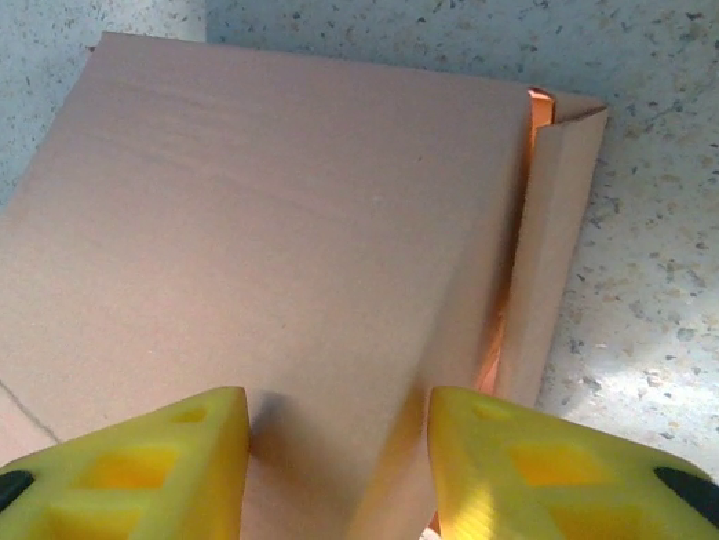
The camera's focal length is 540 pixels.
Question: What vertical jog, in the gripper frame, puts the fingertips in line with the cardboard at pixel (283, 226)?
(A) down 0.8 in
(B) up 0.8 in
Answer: (B)

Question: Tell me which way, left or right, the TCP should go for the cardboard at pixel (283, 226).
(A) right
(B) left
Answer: (B)

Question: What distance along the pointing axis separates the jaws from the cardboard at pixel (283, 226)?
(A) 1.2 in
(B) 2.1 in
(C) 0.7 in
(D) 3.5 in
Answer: (A)

